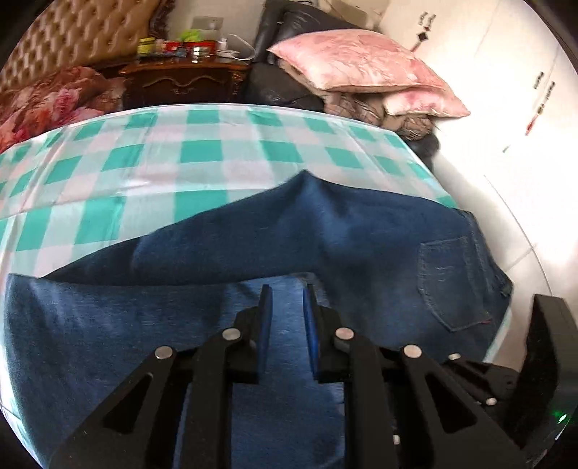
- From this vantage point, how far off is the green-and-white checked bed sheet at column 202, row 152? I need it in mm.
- The green-and-white checked bed sheet at column 202, row 152 sits about 261 mm away.
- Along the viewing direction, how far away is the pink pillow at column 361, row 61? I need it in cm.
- 53 cm, roughly.
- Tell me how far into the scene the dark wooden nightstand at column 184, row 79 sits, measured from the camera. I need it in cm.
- It's roughly 69 cm from the lens.
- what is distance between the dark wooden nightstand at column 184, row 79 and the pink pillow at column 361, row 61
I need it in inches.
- Around 28 in, point to point.
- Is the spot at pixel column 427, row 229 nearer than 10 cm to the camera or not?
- No
